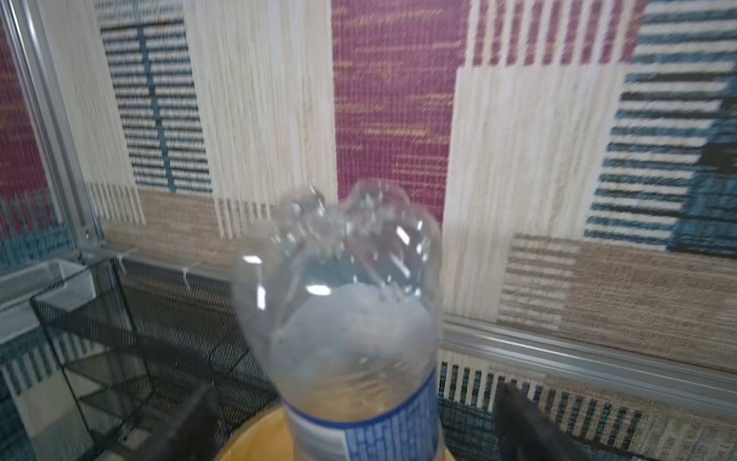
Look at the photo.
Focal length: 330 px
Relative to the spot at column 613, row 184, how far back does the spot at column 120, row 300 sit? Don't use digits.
Twenty-six centimetres.

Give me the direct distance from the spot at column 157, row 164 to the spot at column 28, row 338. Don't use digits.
Thirty-seven centimetres.

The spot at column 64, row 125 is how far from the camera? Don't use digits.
Fifty-one centimetres.

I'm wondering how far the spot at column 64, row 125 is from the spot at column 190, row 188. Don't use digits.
Twenty-five centimetres.

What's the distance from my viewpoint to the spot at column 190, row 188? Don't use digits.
Forty-eight centimetres.

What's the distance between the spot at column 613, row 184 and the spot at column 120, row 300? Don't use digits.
Seventy-five centimetres.

